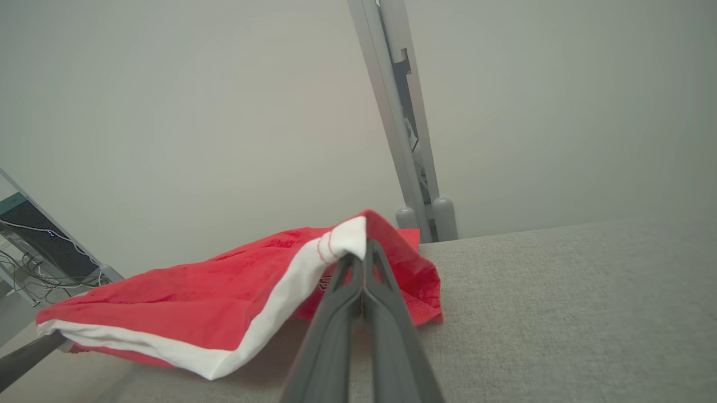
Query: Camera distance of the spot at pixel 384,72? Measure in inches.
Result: The depth is 16.6 in.
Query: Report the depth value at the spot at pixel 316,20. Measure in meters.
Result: Approximately 0.393 m.
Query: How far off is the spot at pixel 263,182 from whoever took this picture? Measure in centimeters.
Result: 57.0 cm from the camera.
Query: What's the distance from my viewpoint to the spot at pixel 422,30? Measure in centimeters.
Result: Looks like 38.3 cm.
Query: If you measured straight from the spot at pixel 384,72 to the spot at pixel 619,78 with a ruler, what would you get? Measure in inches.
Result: ~13.0 in
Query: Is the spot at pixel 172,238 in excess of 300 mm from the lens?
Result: yes
